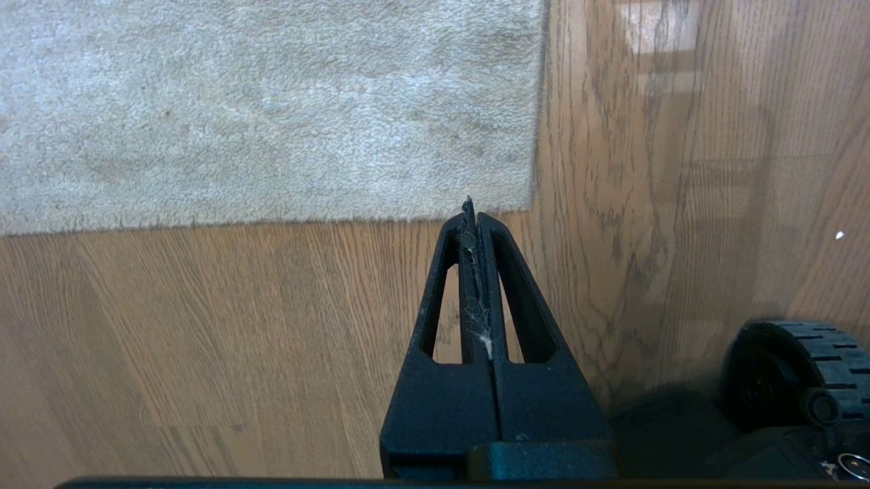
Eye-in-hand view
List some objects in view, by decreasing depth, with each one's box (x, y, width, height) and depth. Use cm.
1. black rubber wheel: [722, 321, 148, 110], 42.8 cm
2. beige rug: [0, 0, 546, 234], 40.7 cm

